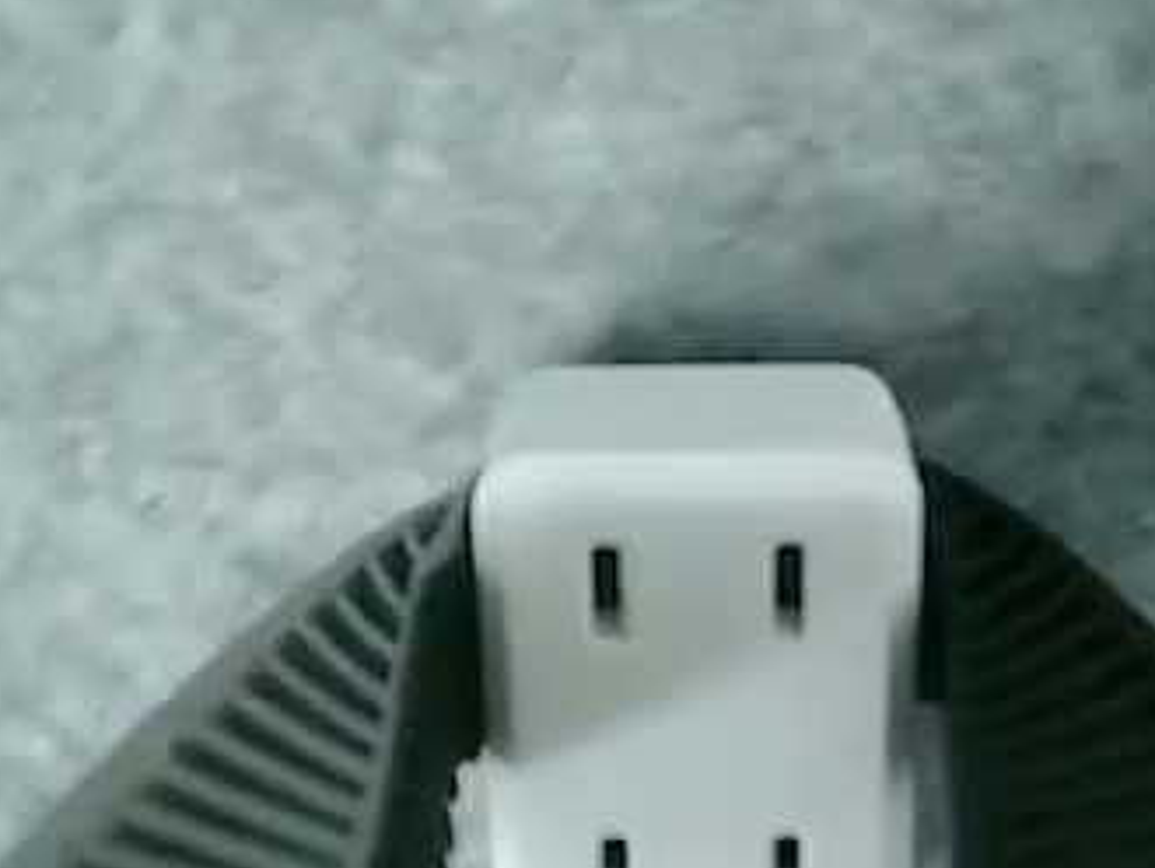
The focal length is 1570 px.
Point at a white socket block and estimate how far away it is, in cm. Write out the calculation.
Position in the image: (691, 638)
Opposite edges: (484, 728), (904, 728)
Apparent span = 904 - 484 = 420 px
True span ~ 2.9 cm
Distance = focal length * true span / apparent span = 1570 * 2.9 / 420 = 10.8 cm
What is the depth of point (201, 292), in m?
0.128
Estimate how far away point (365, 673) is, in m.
0.099
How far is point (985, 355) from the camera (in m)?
0.125
